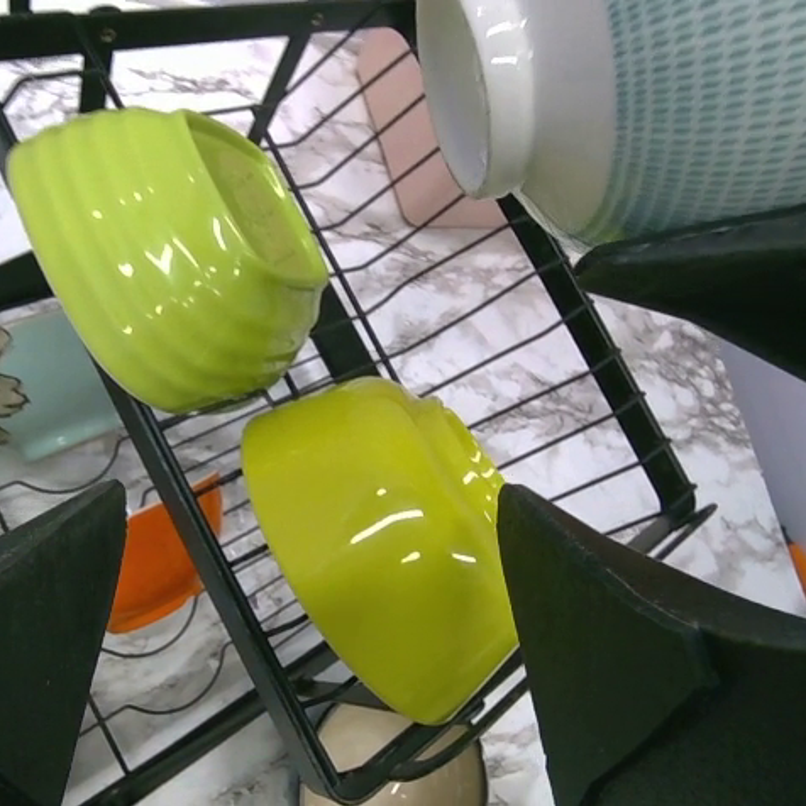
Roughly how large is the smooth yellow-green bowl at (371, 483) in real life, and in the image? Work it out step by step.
True span: about 9.5 cm
Opposite edges: (320, 394), (480, 685)
Span in the image = sqrt((480 - 320)^2 + (685 - 394)^2) = 332 px
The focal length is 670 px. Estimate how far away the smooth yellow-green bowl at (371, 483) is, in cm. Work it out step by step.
Depth = focal length * true span / span in the image = 670 * 9.5 / 332 = 19.2 cm
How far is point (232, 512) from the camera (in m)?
0.451
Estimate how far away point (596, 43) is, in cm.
11.1
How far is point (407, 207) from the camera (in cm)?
59.0
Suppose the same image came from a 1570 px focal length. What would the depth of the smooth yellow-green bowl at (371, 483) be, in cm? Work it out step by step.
Depth = focal length * true span / span in the image = 1570 * 9.5 / 332 = 44.9 cm
